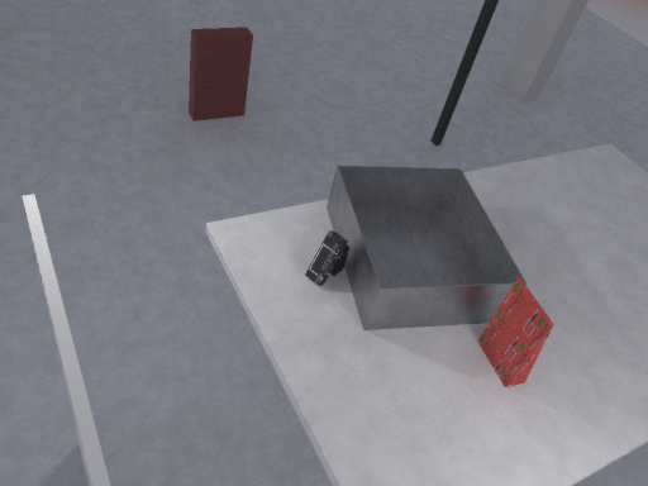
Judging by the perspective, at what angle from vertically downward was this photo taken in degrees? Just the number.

46

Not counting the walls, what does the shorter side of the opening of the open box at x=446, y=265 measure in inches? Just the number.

12.1

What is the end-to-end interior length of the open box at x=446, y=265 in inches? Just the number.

14.1

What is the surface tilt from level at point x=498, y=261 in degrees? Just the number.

90

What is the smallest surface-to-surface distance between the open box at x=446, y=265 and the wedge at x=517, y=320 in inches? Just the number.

1.4

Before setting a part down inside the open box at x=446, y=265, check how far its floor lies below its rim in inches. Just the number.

4.9

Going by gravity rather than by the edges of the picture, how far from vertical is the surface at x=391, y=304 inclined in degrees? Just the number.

0

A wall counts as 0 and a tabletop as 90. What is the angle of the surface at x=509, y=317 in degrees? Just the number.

0

